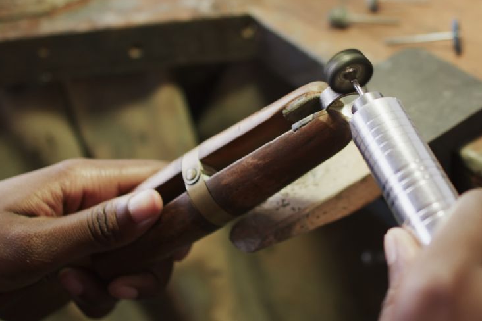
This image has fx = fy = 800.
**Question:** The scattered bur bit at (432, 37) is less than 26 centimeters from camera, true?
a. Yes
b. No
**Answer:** b.

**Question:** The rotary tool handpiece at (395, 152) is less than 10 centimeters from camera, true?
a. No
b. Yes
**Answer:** a.

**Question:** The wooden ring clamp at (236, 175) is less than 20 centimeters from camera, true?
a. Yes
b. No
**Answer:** b.

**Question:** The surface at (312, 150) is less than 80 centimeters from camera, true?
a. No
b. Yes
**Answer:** b.

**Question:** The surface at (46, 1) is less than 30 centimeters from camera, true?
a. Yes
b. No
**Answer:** b.

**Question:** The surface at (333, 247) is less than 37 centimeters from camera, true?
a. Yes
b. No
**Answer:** b.

